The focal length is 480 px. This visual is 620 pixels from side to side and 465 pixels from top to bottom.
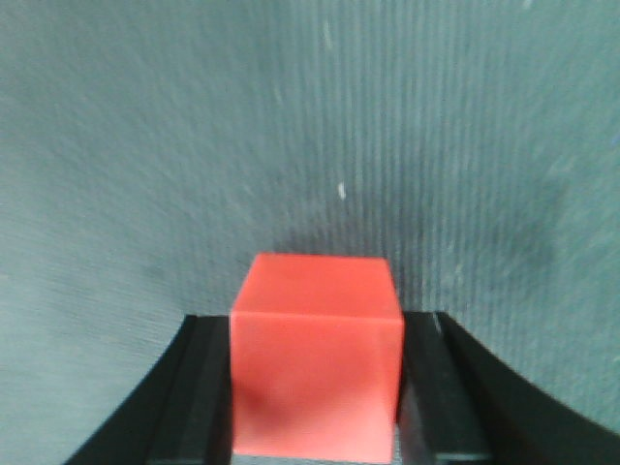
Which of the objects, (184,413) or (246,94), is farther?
(246,94)

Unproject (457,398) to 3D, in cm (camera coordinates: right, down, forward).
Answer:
(2.6, 3.2, 8.6)

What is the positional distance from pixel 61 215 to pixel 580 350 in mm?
138

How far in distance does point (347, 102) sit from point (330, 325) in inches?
1.93

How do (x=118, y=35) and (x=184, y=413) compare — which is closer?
(x=184, y=413)

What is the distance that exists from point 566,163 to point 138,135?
0.321 feet

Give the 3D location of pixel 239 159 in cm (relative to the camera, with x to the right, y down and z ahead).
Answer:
(-1.6, -1.4, 11.3)

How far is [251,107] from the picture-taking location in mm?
109

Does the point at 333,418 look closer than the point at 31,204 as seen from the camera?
Yes

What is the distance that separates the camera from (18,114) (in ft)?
0.37

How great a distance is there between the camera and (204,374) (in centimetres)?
8.9

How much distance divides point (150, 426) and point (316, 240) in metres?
0.06

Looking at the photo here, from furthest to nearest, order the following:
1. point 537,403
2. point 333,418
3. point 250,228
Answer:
1. point 250,228
2. point 333,418
3. point 537,403

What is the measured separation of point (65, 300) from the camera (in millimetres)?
132

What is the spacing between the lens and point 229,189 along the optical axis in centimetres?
11.6

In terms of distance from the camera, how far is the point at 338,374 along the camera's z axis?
9.5 centimetres

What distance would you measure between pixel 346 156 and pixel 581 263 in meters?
0.06

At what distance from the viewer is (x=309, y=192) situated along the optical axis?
115 millimetres

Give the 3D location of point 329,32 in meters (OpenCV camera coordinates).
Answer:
(0.004, -0.039, 0.102)

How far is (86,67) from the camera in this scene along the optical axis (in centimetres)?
10.8

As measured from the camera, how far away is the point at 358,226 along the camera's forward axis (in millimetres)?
118

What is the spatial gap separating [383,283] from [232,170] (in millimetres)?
44

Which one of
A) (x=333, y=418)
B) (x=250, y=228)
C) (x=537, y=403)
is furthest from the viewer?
(x=250, y=228)
